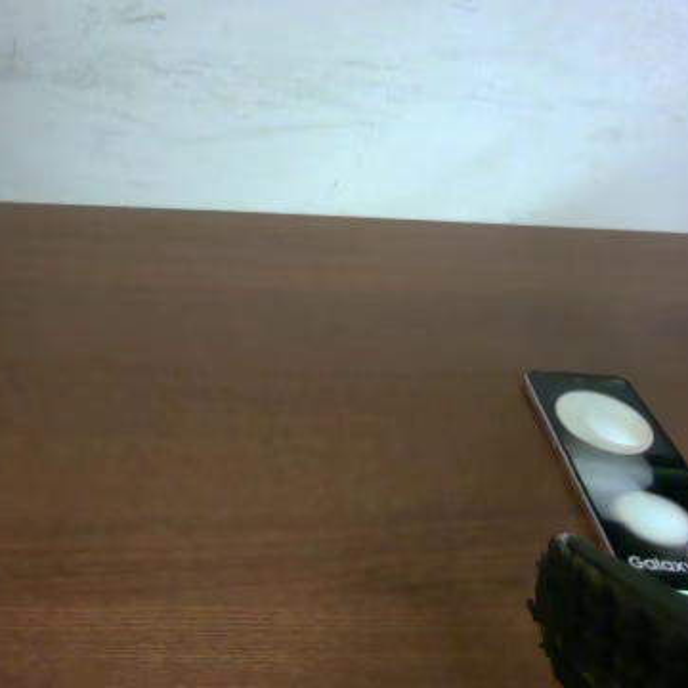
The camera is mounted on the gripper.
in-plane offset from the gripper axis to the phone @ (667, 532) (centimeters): right: 21; down: 15
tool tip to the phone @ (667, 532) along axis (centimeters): 17
